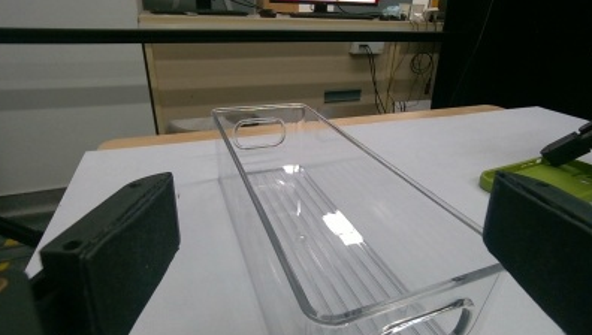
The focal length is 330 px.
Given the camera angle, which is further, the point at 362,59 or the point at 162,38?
the point at 362,59

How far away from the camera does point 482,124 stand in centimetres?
54.3

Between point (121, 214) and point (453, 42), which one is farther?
point (453, 42)

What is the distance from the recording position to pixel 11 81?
1144 mm

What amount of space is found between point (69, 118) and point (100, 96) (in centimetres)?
15.0

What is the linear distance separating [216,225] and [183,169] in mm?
115

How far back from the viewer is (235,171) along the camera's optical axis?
218 mm

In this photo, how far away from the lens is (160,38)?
1.006 m

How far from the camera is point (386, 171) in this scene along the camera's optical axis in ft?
0.718

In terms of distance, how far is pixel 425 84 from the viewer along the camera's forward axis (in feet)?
6.027

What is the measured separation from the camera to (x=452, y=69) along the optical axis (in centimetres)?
147.4

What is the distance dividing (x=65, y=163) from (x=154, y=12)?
0.740 m

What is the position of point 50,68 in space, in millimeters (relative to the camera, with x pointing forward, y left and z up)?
(1168, 898, 363)

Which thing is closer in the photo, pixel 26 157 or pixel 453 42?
pixel 26 157

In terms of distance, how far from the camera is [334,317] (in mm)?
110

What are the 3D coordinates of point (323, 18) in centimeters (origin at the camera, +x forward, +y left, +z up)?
(162.0, -13.9, 74.9)

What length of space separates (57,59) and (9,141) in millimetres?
374
